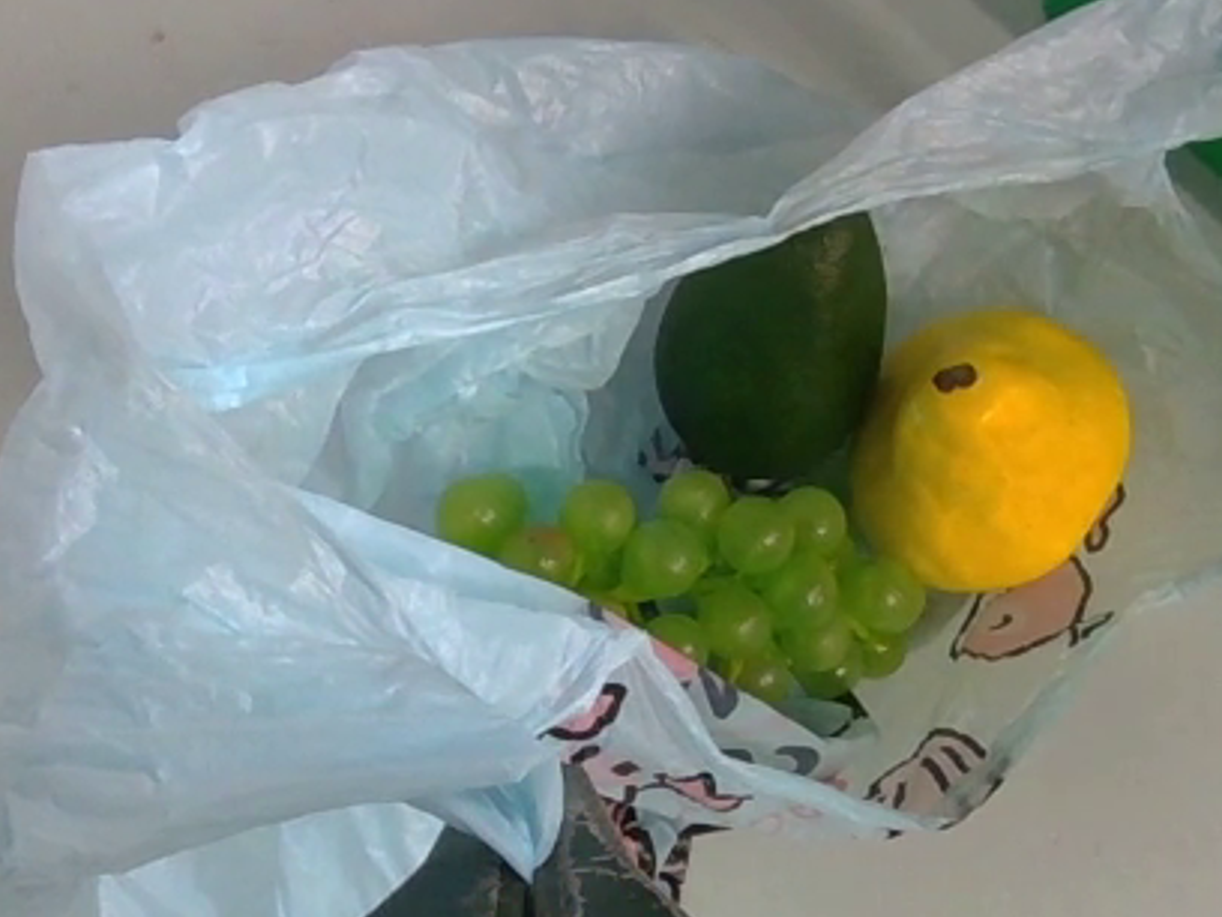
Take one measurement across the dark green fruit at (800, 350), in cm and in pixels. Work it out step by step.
Physical size ≈ 5.6 cm
Opposite edges: (657, 350), (882, 350)
Apparent size = 882 − 657 = 225 px
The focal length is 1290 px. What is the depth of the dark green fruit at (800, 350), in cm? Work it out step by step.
Distance = focal length × physical size ÷ apparent size = 1290 × 5.6 ÷ 225 = 32.1 cm
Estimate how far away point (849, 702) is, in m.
0.342
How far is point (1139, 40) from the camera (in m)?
0.236
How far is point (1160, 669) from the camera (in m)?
0.366
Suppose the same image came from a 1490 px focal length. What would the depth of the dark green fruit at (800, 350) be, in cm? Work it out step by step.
Distance = focal length × physical size ÷ apparent size = 1490 × 5.6 ÷ 225 = 37.1 cm
